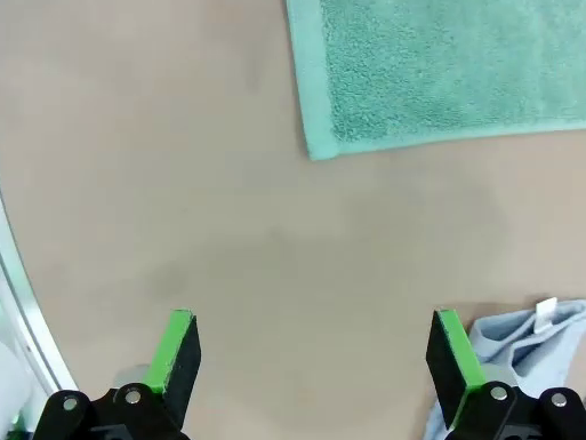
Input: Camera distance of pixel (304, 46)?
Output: 22.5 cm
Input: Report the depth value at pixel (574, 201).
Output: 31.0 cm
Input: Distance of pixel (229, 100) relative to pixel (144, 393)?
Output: 17.8 cm
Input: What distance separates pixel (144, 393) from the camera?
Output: 9.1 cm
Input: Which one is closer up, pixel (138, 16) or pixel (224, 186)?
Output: pixel (138, 16)
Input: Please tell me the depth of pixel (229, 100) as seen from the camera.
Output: 22.9 cm
